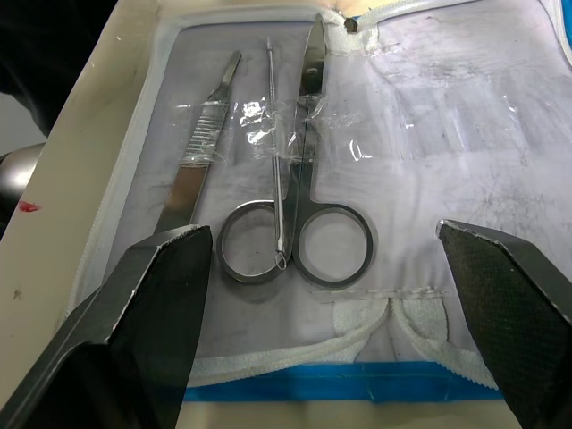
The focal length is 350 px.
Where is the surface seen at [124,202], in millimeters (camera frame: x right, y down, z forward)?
(-56, -3, 120)

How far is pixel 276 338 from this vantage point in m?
0.095

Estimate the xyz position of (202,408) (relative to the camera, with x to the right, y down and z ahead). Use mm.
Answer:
(-21, 50, 87)

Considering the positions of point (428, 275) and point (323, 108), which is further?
point (323, 108)

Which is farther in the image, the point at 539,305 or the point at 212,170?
the point at 212,170

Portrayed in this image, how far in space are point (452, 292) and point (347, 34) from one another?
0.116 m

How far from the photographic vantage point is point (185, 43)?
0.518ft

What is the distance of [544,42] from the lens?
137mm

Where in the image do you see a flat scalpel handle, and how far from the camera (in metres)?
(192, 170), 0.122 metres

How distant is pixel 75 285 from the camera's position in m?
0.105

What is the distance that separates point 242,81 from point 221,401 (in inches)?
4.55

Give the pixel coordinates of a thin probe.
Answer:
[276, 180]

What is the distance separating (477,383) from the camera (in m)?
0.080

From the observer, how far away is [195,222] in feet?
0.368

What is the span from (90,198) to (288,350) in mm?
91

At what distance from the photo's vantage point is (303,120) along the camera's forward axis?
12.9 cm

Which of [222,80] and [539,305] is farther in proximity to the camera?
[222,80]

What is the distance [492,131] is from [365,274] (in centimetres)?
6.9

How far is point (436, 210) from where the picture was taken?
110 mm
